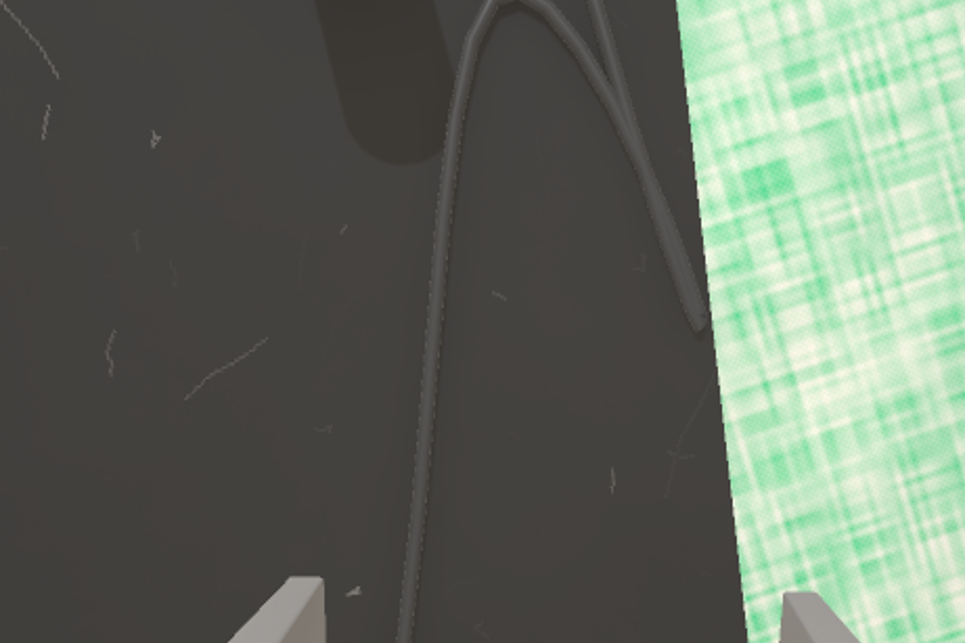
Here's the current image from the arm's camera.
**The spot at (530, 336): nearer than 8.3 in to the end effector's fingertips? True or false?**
true

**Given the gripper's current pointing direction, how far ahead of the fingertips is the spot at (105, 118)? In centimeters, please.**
About 8.7 cm, forward only.

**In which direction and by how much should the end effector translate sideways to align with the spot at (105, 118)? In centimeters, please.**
Around 13.0 cm to the left.

